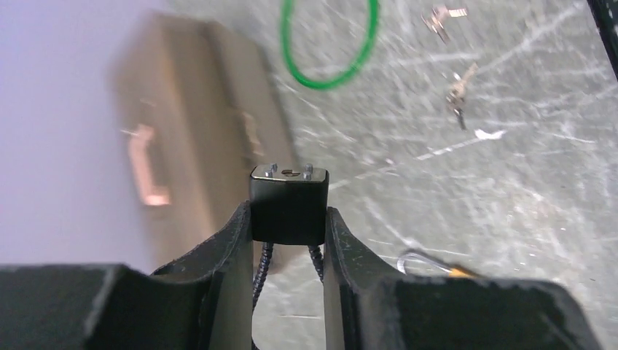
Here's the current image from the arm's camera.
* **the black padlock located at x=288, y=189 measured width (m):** 0.032
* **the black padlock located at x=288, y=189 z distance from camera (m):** 0.130
